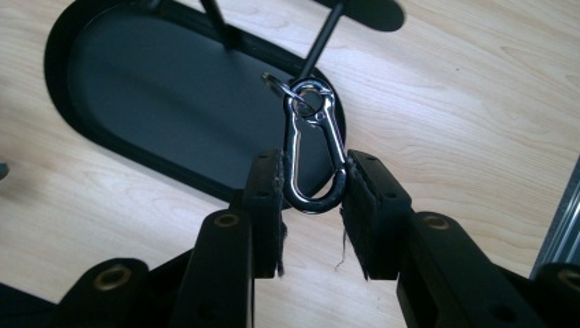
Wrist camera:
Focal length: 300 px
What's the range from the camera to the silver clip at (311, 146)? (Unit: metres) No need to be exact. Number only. 0.31
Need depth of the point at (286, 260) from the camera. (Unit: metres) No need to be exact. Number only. 0.31
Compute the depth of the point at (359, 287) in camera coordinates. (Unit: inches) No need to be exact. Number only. 12
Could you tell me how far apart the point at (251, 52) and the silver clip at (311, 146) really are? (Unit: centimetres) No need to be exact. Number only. 12
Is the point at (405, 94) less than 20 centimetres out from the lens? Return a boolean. false
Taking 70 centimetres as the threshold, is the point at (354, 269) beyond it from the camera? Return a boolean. false
